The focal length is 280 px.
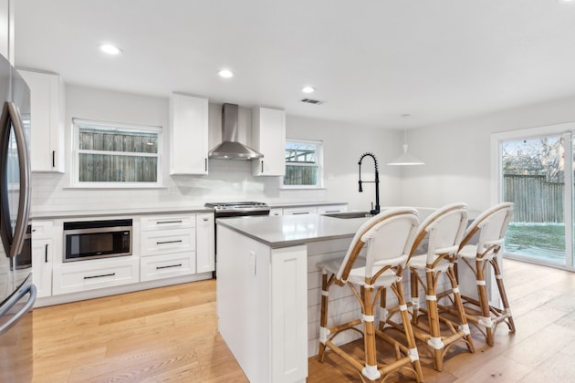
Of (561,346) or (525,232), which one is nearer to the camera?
(561,346)

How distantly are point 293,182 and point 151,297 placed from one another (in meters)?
2.90

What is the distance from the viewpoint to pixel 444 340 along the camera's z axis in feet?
6.20

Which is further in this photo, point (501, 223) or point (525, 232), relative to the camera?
point (525, 232)

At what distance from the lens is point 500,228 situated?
2.21 m

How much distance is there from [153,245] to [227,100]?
220 centimetres

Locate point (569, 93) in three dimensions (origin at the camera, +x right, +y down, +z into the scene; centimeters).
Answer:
(373, -130, 377)

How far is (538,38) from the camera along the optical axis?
7.82 feet

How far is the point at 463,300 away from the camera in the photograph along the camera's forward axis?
271 cm

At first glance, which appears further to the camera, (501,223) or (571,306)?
(571,306)

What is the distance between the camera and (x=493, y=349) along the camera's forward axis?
2.04m

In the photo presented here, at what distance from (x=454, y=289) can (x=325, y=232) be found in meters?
1.14

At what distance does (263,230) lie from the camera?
5.89 feet

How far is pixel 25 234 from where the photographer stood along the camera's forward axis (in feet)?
3.83

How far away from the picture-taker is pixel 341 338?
2107mm

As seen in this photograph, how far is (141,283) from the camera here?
3283 mm

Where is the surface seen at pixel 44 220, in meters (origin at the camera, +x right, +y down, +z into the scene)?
(-2.38, 0.28, 2.78)

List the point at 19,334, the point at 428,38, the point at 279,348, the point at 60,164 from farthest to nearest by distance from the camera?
the point at 60,164
the point at 428,38
the point at 279,348
the point at 19,334

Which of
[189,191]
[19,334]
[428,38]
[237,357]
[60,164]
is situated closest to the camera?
[19,334]

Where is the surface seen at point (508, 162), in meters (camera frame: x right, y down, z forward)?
(3.64, -0.47, 4.69)

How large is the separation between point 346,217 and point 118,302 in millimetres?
2548

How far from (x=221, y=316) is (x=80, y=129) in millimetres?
3037

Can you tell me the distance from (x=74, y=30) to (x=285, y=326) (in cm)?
270
